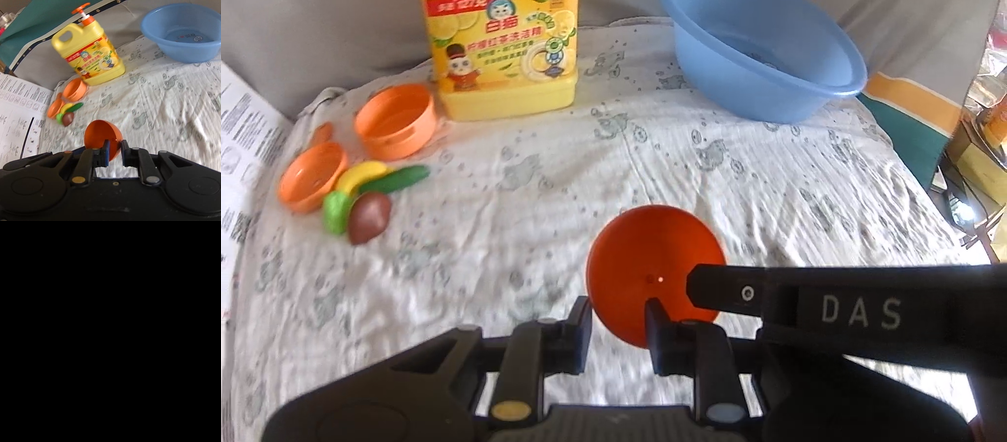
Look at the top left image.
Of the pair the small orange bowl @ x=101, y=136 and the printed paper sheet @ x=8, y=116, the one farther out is the printed paper sheet.
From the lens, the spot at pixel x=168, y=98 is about 27.4 centimeters away.
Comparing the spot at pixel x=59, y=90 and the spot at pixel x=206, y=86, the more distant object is the spot at pixel x=59, y=90.
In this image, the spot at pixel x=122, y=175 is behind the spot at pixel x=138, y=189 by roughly 18.9 centimeters.
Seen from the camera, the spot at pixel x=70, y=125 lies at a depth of 40.6 centimeters.
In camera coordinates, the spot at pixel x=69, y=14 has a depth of 37.9 centimeters.
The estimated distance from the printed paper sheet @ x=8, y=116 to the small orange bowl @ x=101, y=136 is 60.5 centimeters.
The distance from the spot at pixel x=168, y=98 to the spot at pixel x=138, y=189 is 26.5 centimeters.
